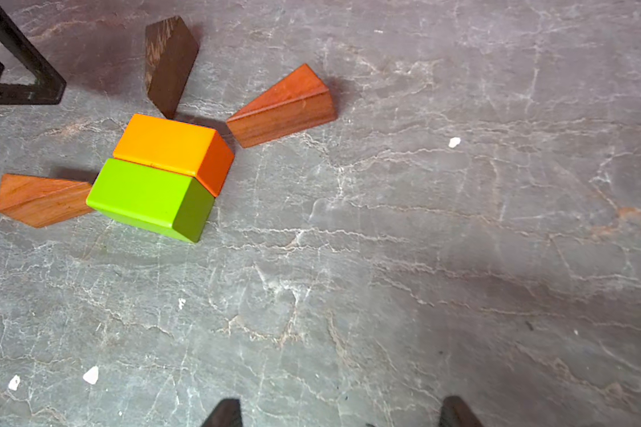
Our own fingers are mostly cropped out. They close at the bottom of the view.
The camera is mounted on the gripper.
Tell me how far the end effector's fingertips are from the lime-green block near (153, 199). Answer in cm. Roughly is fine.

approx. 17 centimeters

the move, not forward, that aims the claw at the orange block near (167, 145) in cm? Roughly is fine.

left 10 centimeters, then up 2 centimeters

